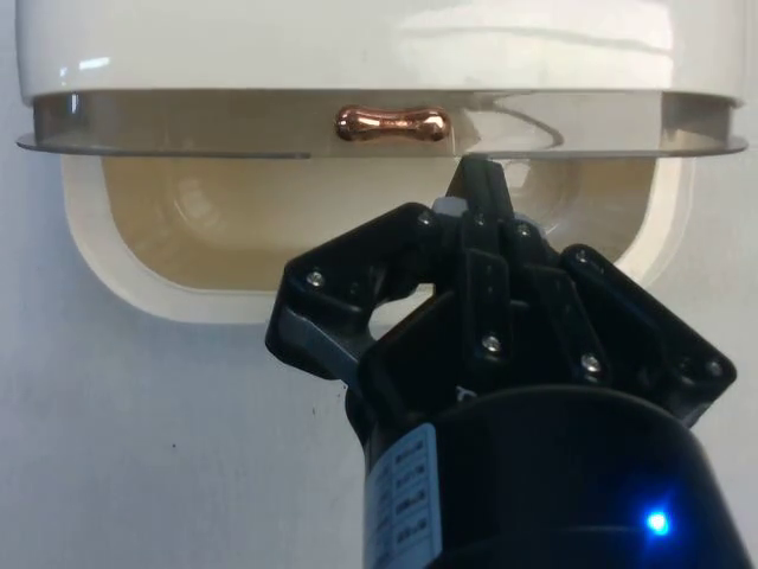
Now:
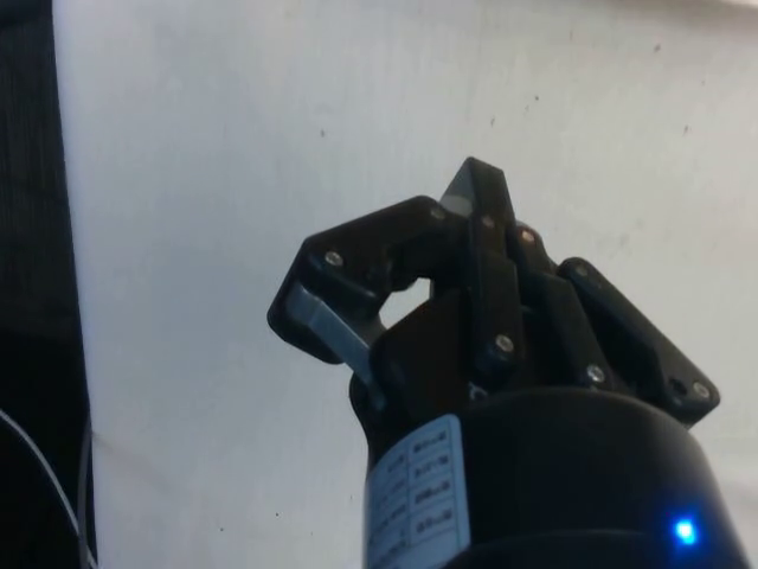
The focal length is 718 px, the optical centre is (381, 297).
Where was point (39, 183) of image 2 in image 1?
out of view
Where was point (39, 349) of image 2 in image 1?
out of view
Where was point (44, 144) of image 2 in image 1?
out of view
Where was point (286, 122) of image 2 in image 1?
[147, 445]
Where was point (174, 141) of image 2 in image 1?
[55, 477]
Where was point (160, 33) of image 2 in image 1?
[33, 395]
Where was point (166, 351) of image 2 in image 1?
out of view
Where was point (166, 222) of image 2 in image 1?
[56, 547]
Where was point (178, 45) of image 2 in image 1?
[48, 401]
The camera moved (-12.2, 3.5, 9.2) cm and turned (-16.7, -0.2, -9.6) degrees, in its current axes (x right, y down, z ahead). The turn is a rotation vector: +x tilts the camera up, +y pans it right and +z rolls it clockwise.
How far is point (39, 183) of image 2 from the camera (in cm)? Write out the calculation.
In image 1: out of view, so can't triangulate
Estimated depth: about 128.7 cm
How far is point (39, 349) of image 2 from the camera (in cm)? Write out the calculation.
In image 1: out of view, so can't triangulate
Estimated depth: about 96.9 cm
